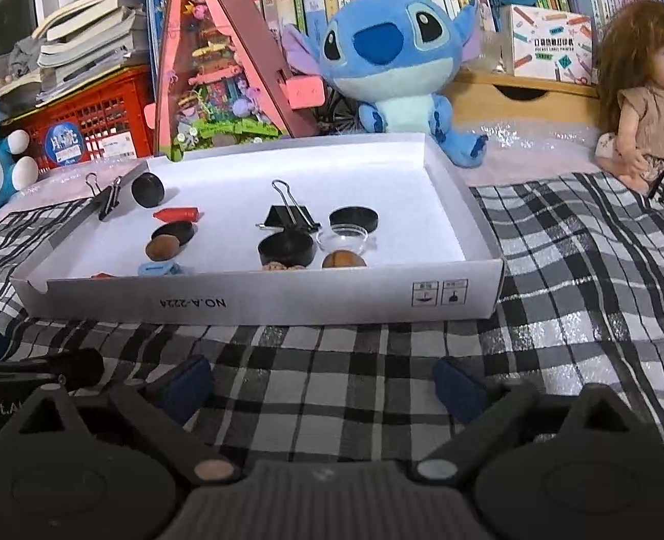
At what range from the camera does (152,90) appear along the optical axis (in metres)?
0.462

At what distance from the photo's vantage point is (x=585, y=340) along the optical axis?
152mm

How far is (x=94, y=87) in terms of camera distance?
42.9 cm

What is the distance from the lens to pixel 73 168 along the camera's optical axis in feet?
1.582

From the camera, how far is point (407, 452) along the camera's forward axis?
128 mm

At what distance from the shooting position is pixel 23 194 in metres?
0.463

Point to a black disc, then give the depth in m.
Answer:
(147,189), 0.324 m

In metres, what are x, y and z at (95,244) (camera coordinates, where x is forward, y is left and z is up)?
(0.281, 0.202, 0.022)

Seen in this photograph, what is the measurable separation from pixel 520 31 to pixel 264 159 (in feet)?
1.156

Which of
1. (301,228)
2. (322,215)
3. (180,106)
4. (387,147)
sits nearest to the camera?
(301,228)

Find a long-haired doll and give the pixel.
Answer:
[660,96]

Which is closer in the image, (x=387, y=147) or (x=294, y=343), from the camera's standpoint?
(x=294, y=343)

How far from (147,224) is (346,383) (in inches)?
9.27

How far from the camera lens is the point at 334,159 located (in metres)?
0.360

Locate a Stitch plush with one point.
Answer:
(393, 65)

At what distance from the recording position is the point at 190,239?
0.884 feet

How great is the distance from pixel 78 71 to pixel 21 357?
460 mm

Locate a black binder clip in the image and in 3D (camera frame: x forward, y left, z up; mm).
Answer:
[292,219], at (244, 26, 33)

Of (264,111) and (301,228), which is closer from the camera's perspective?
(301,228)

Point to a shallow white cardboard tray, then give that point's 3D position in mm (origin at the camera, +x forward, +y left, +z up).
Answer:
(281,303), at (181, 24, -16)

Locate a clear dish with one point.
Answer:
(342, 240)

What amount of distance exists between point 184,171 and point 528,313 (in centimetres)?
34.8

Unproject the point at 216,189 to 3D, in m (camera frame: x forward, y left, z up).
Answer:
(0.342, 0.108, 0.075)
